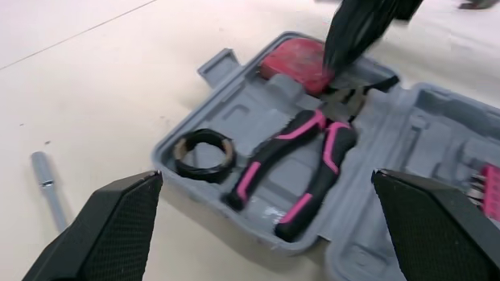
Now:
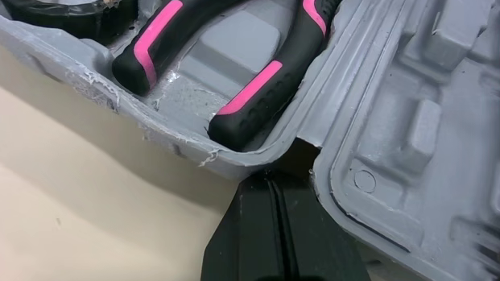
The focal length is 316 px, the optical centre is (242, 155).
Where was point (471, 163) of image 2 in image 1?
[376, 211]
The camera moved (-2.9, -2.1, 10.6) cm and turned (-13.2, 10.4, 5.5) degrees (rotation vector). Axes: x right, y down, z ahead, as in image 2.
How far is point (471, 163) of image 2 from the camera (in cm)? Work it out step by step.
In image 1: (376, 211)
Lens distortion: too large to triangulate
Depth ~ 10.4 cm
